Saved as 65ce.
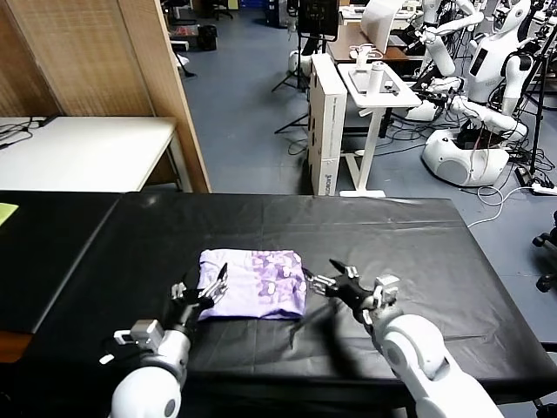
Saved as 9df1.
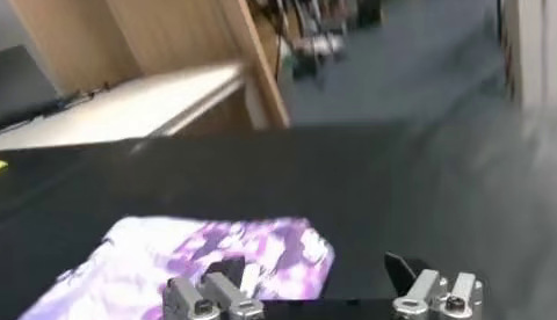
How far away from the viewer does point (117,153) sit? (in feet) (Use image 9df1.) 2.3 feet.
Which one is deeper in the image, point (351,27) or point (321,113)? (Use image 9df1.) Point (351,27).
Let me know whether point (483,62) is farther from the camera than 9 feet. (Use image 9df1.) No.
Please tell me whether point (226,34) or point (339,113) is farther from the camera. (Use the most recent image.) Point (339,113).
